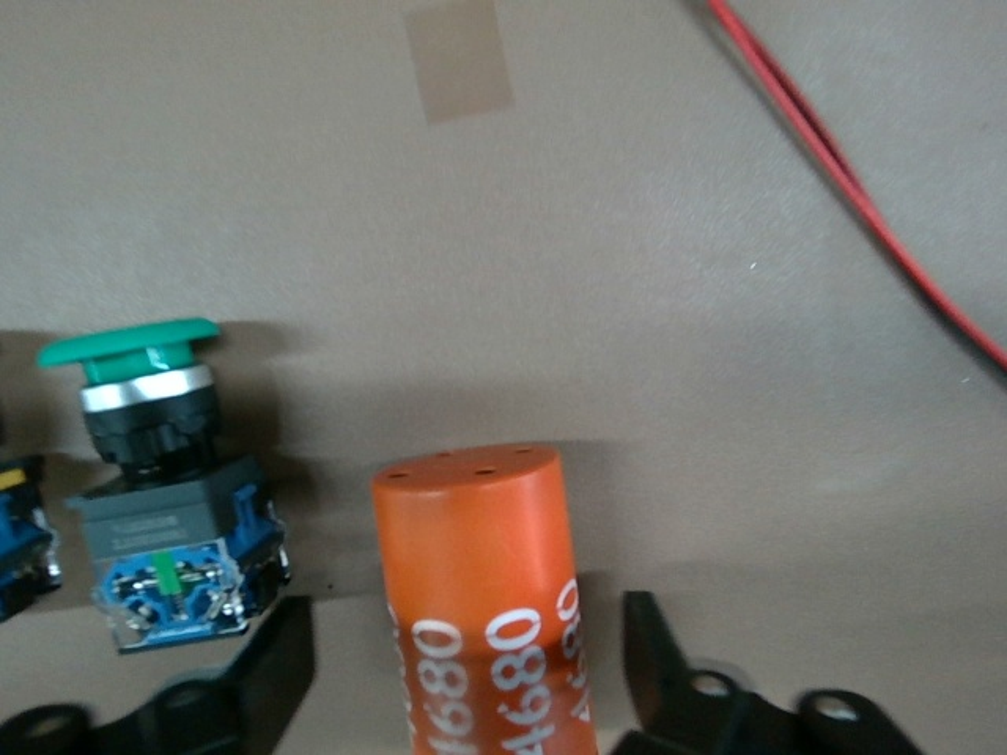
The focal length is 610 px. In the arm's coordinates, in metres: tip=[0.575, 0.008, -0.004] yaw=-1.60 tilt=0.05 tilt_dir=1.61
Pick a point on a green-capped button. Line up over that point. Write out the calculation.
Green-capped button: pixel (150, 474)
Going straight down, the gripper lands at: (470, 614)
Gap right in the picture ~ -0.074 m
Gap up in the picture ~ 0.044 m
Picture right, in the arm's axes = (cos(yaw), sin(yaw)) = (cos(-1.60), sin(-1.60)) = (-0.029, -1.000)
Picture up, in the arm's axes = (-sin(yaw), cos(yaw)) = (1.000, -0.029)
Move = gap right * picture right + gap up * picture up = -0.074 * (-0.029, -1.000) + 0.044 * (1.000, -0.029) = (0.046, 0.073) m
Target = tip + move = (0.575, 0.008) + (0.046, 0.073) = (0.621, 0.081) m
Distance to move = sqrt(0.046**2 + 0.073**2) = 0.086 m
Lined up before the move (within 0.02 m)? 0.086 >= 0.02, so no
